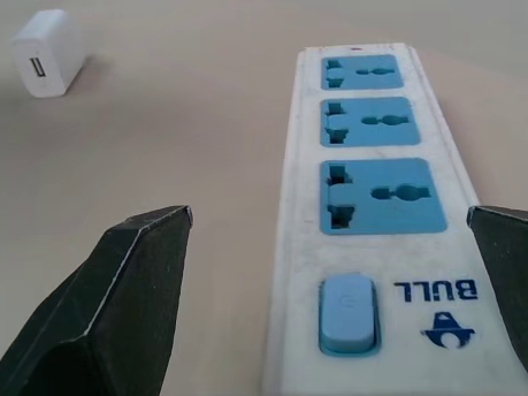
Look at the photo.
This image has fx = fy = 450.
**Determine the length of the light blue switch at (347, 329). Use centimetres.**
1.8 cm

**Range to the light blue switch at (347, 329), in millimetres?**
92 mm

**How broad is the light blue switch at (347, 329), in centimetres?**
1.1 cm

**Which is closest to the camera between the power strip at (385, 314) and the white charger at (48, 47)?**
the power strip

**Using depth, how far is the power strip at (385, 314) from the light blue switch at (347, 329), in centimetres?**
1.0 cm

